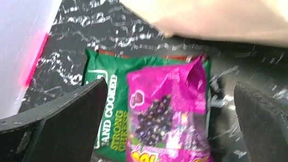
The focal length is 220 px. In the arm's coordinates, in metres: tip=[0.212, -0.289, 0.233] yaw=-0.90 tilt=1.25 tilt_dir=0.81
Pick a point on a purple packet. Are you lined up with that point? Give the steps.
Purple packet: pixel (168, 123)
Where the gripper would land, going straight down: (226, 116)
Error right in the image ≈ -0.068 m
Error up in the image ≈ -0.015 m
Image right, in the arm's axes = (cos(yaw), sin(yaw)) = (cos(-0.90), sin(-0.90)) = (0.622, -0.783)
Image up, in the arm's axes = (-sin(yaw), cos(yaw)) = (0.783, 0.622)
Move = error right × image right + error up × image up = -0.068 × (0.622, -0.783) + (-0.015) × (0.783, 0.622) = (-0.054, 0.044) m
Target = tip + move = (0.212, -0.289) + (-0.054, 0.044) = (0.158, -0.245) m
Distance to move = √((-0.054)² + 0.044²) = 0.070 m
Lined up (within 0.02 m)? 0.070 ≥ 0.02, so no
